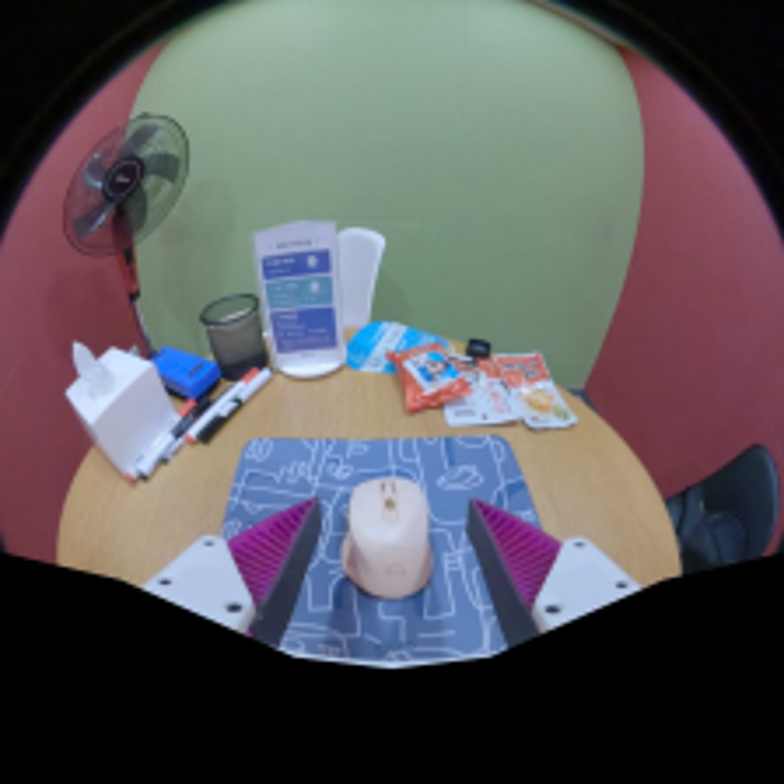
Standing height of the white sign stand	19.2cm
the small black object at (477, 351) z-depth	46.6cm
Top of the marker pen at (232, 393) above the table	1.5cm
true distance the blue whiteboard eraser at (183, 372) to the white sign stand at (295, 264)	20.9cm
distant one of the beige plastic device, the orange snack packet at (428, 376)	The orange snack packet
